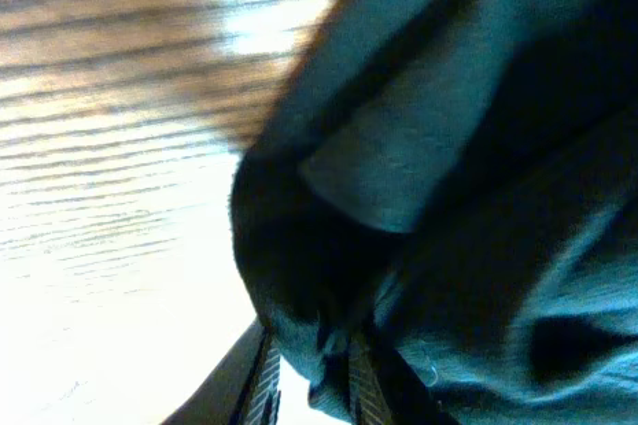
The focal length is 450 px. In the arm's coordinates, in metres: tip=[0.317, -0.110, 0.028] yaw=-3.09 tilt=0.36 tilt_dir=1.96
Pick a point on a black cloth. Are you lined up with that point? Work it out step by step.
Black cloth: at (494, 189)
Going straight down, the gripper lands at: (302, 250)
Gap right in the picture: about 0.048 m
Gap up in the picture: about 0.013 m
Picture right, in the arm's axes = (cos(yaw), sin(yaw)) = (cos(-3.09), sin(-3.09)) = (-0.999, -0.052)
Picture up, in the arm's axes = (-sin(yaw), cos(yaw)) = (0.052, -0.999)
Move = gap right * picture right + gap up * picture up = 0.048 * (-0.999, -0.052) + 0.013 * (0.052, -0.999) = (-0.047, -0.015) m
Goal = tip + move = (0.317, -0.110) + (-0.047, -0.015) = (0.270, -0.125) m
Length of the move = sqrt((-0.047)^2 + (-0.015)^2) = 0.049 m
Lined up (within 0.02 m)? 0.049 >= 0.02, so no
